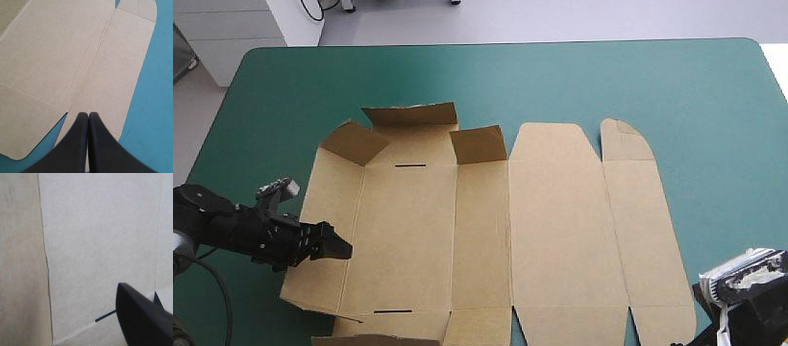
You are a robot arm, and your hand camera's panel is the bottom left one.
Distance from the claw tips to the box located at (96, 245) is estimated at 9.2 cm.
